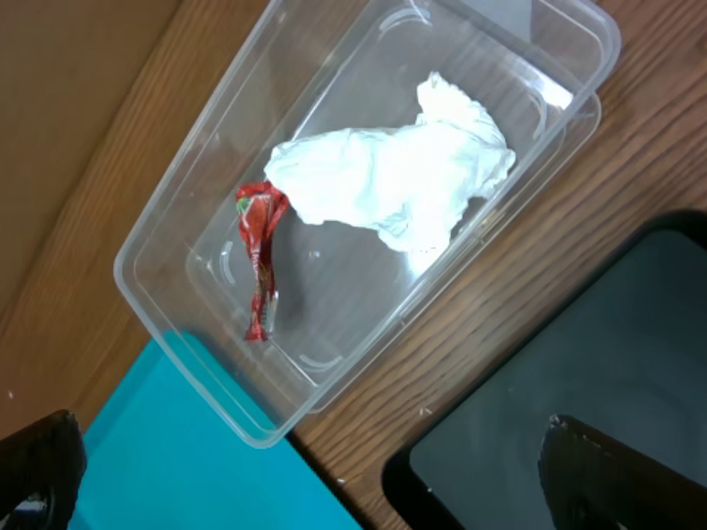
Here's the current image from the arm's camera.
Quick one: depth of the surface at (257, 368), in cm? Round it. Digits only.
43
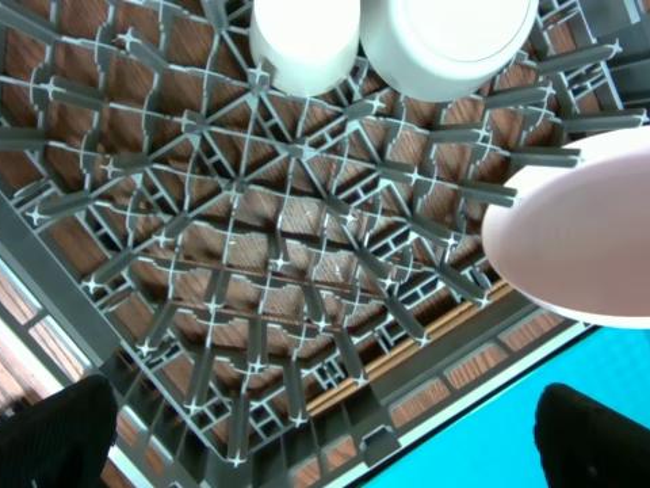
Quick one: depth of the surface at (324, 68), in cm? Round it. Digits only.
26
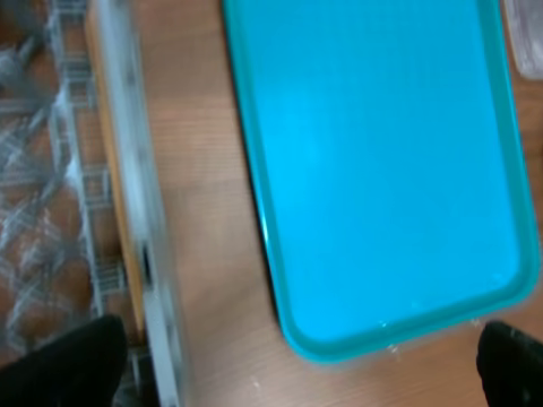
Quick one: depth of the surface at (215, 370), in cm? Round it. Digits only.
31
